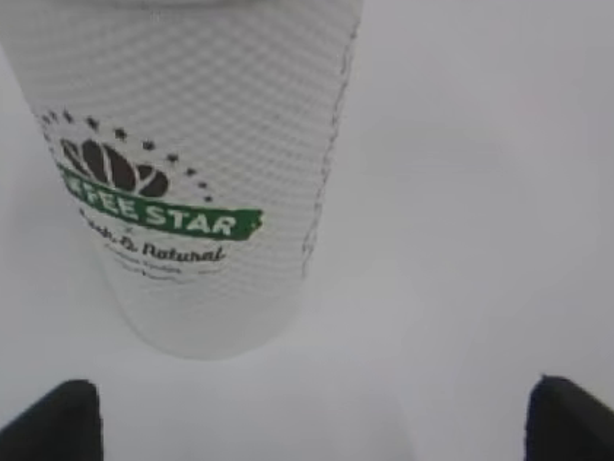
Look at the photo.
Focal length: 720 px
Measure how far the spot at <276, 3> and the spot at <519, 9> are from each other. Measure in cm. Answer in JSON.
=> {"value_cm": 27.5}
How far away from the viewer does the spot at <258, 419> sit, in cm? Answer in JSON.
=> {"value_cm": 19.1}
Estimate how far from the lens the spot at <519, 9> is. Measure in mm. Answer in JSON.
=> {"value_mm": 362}
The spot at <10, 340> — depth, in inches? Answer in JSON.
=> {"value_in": 8.3}
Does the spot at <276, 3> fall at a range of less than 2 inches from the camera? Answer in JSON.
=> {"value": false}
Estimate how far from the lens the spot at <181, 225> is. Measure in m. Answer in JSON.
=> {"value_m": 0.161}
